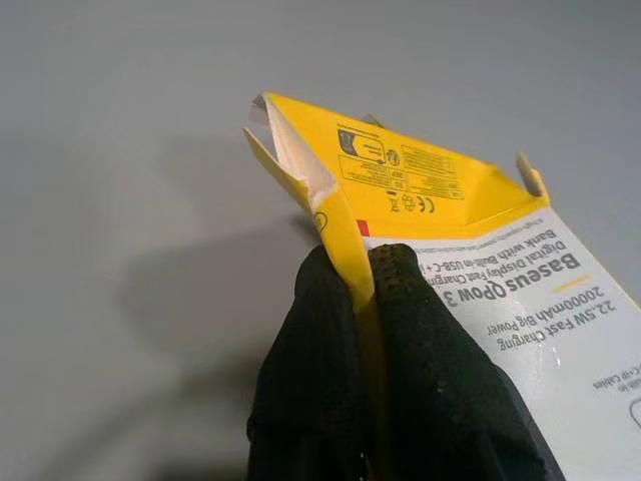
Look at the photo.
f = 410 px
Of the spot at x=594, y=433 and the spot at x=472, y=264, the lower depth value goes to the spot at x=594, y=433.
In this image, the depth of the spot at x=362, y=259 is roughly 3.3 inches.
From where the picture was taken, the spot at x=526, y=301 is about 5.0 inches away.
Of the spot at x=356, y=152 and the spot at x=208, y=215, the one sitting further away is the spot at x=208, y=215.
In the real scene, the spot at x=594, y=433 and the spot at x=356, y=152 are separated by 3.8 inches, point to point.
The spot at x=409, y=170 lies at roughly 5.4 inches from the camera.
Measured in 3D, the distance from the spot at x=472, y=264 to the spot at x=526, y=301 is 0.8 inches.
